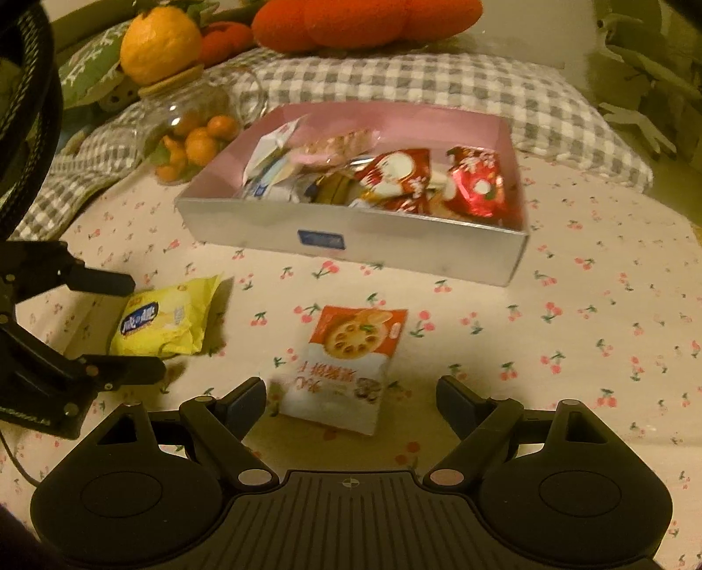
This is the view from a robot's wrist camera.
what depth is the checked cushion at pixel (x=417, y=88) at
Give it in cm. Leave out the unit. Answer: 31
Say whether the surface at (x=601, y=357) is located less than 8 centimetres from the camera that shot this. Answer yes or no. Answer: no
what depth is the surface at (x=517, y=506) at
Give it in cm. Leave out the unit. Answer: 4
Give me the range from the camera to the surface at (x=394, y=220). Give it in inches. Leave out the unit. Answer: 7
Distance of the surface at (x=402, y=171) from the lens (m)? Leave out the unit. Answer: 0.18
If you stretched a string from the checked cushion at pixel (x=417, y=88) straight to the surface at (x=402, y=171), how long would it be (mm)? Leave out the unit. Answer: 222
